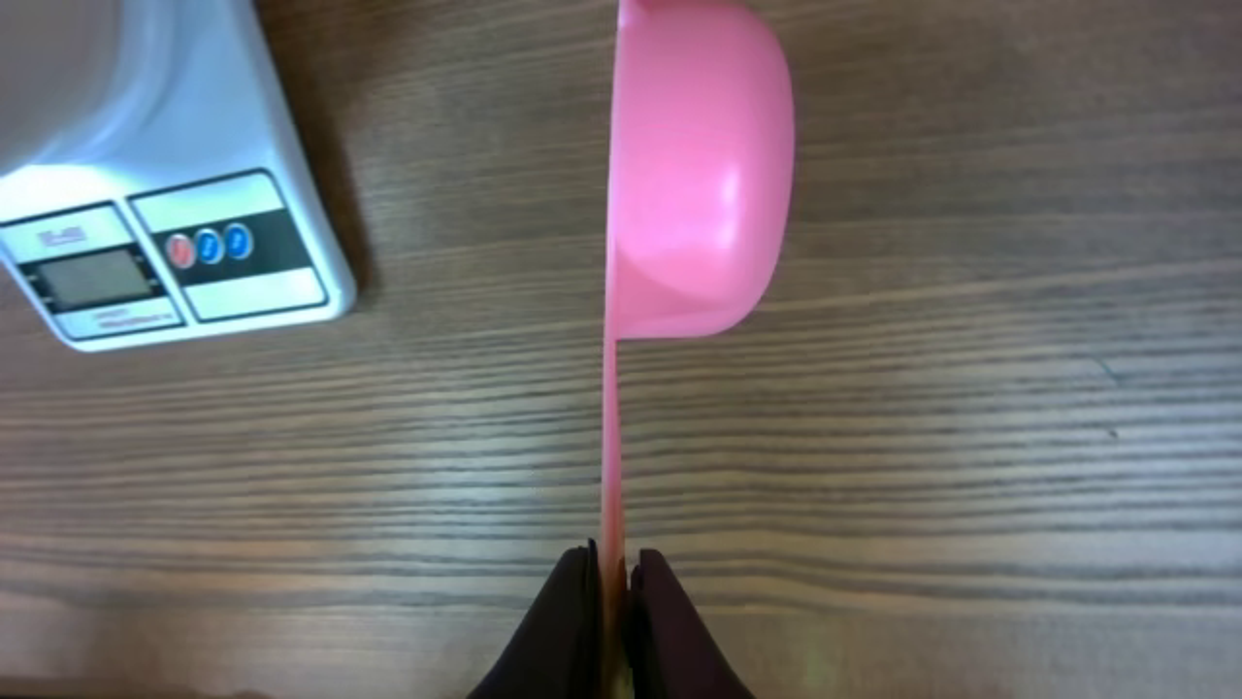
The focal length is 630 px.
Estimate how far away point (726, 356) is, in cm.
24.0
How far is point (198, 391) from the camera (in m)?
0.299
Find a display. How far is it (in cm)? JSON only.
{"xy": [88, 280], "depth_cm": 26.2}
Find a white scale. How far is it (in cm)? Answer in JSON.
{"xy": [169, 245], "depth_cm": 24.6}
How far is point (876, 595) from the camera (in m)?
0.270
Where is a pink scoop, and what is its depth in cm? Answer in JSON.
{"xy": [701, 177], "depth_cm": 10.6}
